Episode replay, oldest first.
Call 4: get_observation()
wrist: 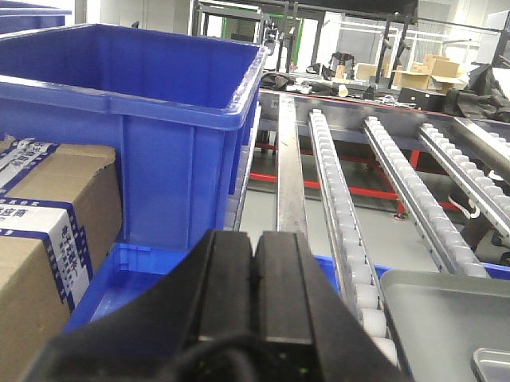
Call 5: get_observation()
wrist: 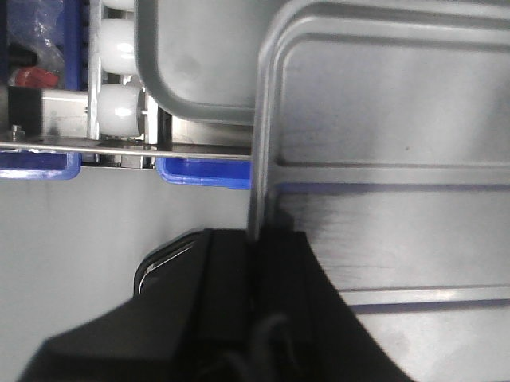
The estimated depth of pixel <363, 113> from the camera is one hundred thirty-one millimetres.
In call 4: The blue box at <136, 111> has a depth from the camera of three hundred thirty-seven millimetres.
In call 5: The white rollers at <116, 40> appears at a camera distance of two hundred forty-seven millimetres.
